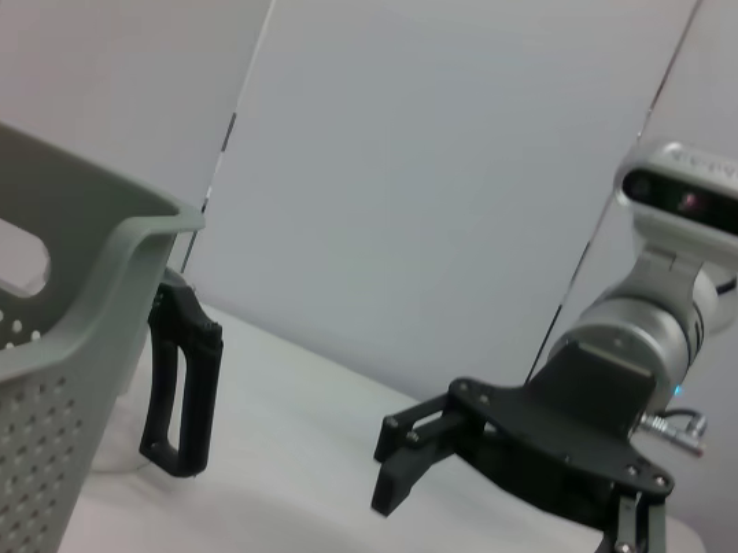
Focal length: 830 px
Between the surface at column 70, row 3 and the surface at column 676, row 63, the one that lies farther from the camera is the surface at column 676, row 63.
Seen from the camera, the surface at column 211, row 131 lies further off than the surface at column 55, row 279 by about 51 centimetres.
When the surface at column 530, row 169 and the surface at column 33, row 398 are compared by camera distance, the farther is the surface at column 530, row 169.
